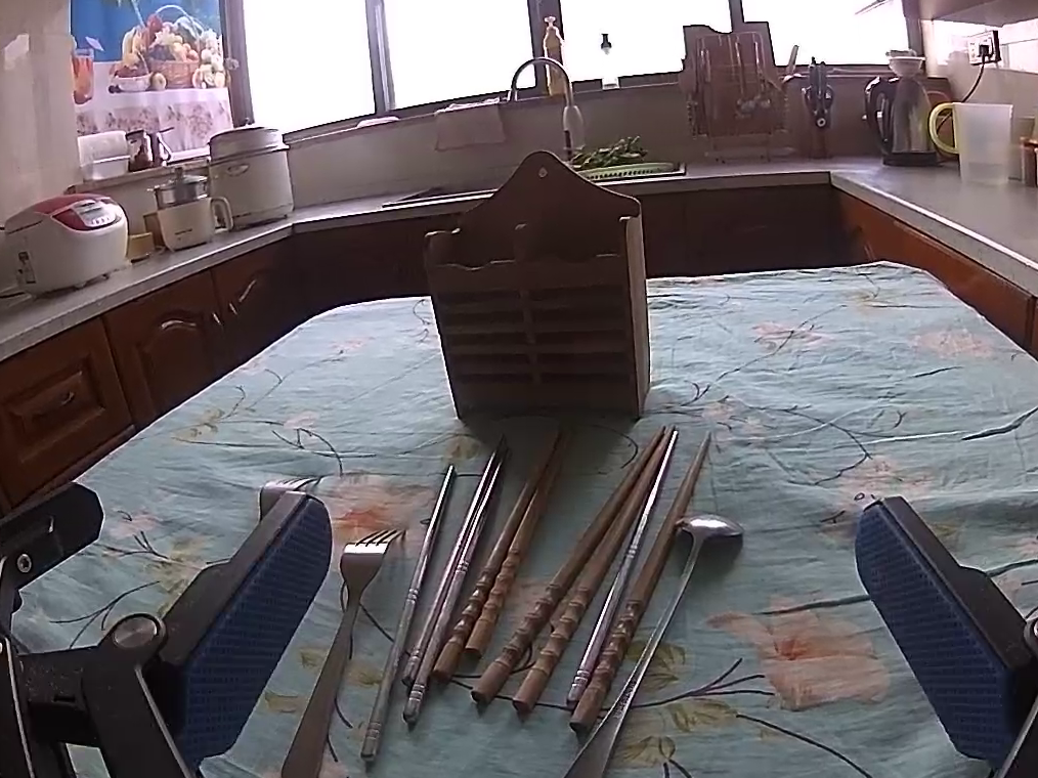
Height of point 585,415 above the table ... 0.0 cm
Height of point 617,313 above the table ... 7.5 cm
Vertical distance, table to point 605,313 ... 7.5 cm
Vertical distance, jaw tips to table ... 12.8 cm
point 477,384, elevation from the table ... 2.5 cm
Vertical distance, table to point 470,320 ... 7.4 cm
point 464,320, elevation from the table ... 7.4 cm
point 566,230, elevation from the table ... 12.4 cm
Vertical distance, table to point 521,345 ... 5.4 cm
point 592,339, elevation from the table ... 5.7 cm
